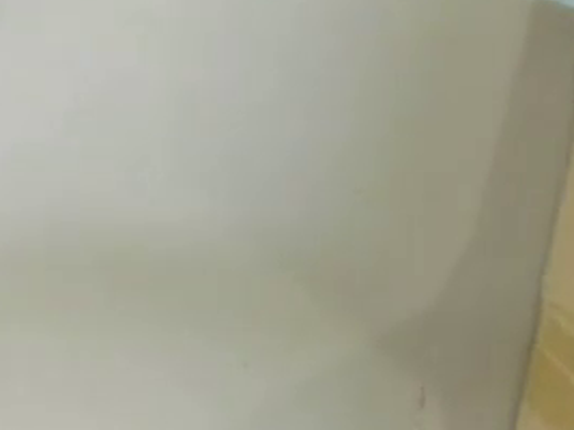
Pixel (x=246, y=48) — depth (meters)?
The depth of pixel (x=246, y=48) is 0.279 meters.
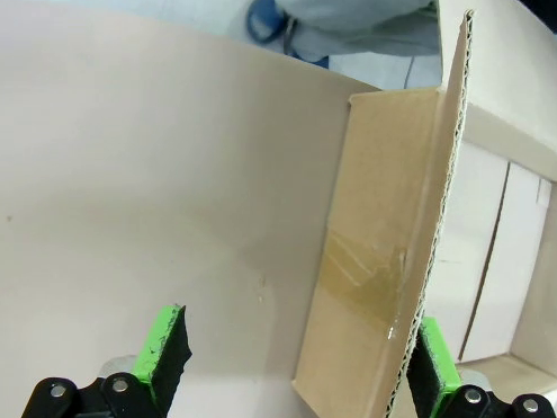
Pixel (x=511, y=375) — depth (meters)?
The depth of pixel (x=511, y=375) is 0.415 meters.
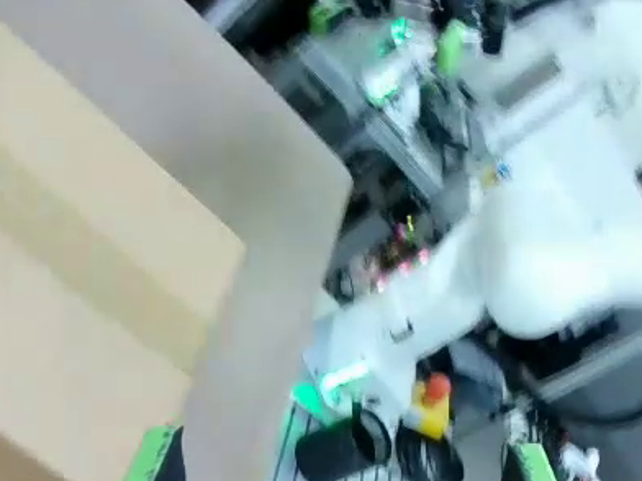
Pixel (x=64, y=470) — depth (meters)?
The depth of pixel (x=64, y=470) is 0.259 meters.
